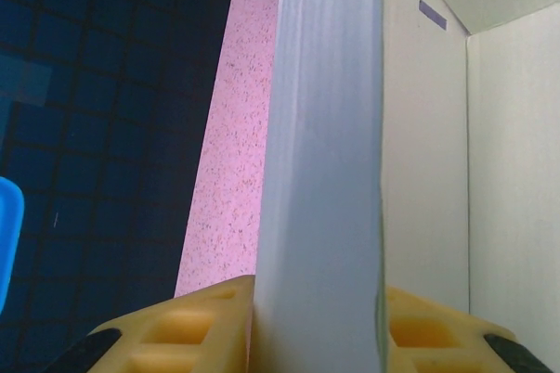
(1) The paper box seen at x=320, y=153 closer than 2 cm to the fingertips?
Solution: no
